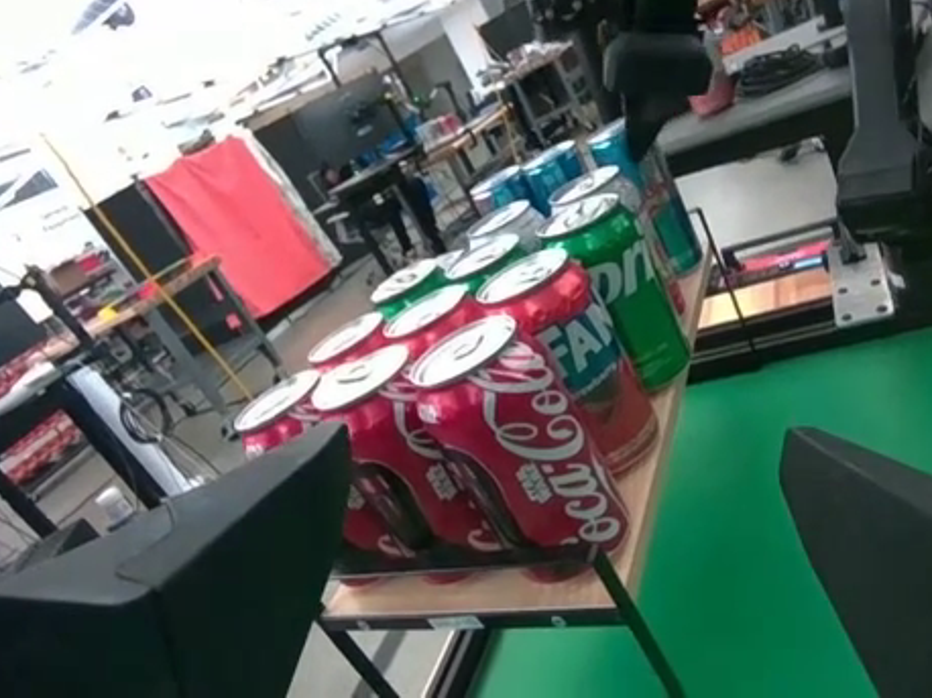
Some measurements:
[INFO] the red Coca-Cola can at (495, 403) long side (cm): 11
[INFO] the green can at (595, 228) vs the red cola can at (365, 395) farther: green can
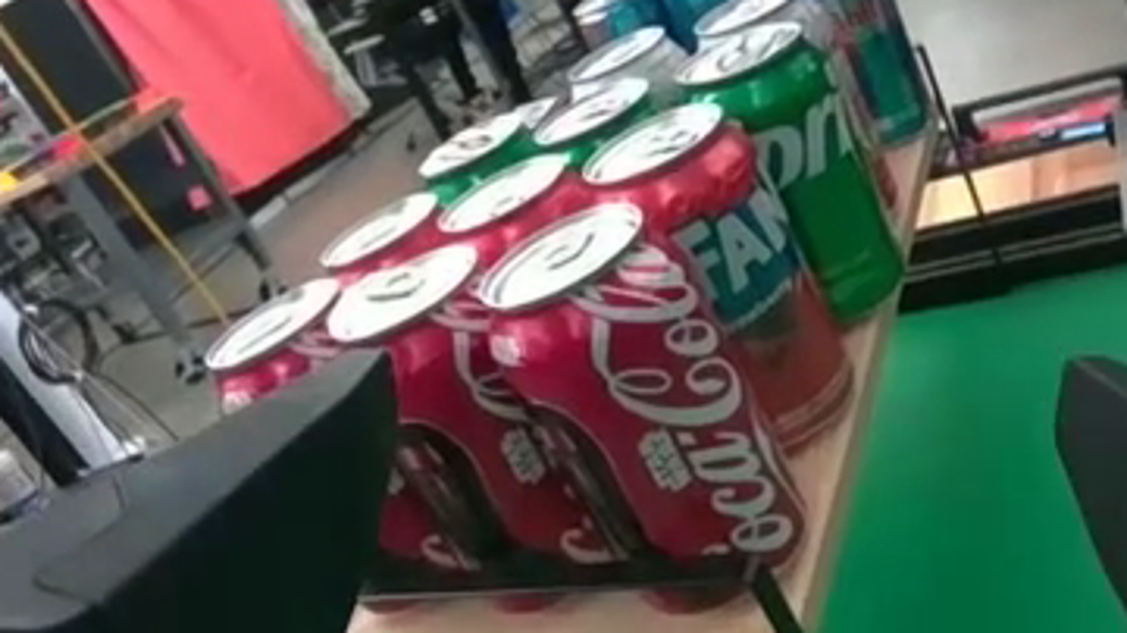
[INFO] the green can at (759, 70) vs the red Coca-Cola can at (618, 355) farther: green can
